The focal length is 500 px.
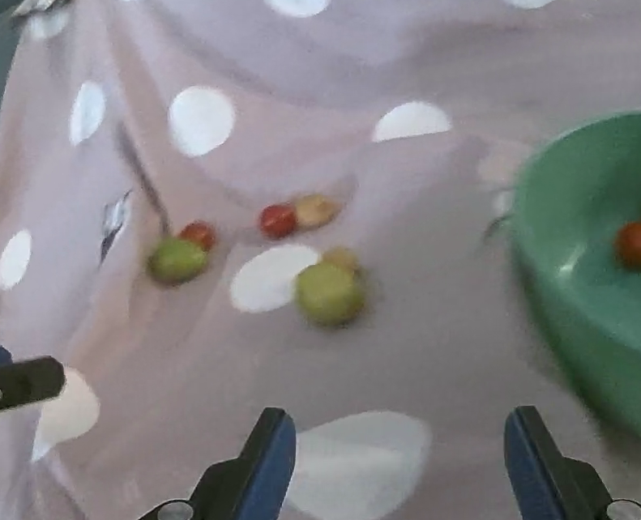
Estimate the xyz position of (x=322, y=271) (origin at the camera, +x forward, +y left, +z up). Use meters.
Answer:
(0.292, -0.001, -0.007)

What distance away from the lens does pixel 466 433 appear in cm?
17.5

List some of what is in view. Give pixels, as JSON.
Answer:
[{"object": "green bowl", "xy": [600, 317]}]

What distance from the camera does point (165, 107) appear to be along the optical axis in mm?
452

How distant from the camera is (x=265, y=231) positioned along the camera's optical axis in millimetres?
391

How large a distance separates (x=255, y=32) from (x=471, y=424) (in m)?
0.395

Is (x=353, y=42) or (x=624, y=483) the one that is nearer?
(x=624, y=483)

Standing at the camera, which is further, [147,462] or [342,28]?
[342,28]

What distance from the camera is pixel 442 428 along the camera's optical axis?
18.5cm

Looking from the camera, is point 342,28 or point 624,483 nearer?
point 624,483

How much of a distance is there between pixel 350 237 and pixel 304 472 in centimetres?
20.4

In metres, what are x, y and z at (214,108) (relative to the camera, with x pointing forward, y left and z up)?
(0.451, 0.103, 0.142)

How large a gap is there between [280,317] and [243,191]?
5.91 inches

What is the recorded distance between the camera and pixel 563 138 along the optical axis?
237 millimetres

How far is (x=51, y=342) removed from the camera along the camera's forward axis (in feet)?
1.282

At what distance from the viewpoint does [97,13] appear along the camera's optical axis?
18.01 inches

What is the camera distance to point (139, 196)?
1.365 ft

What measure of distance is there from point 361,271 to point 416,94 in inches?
7.68
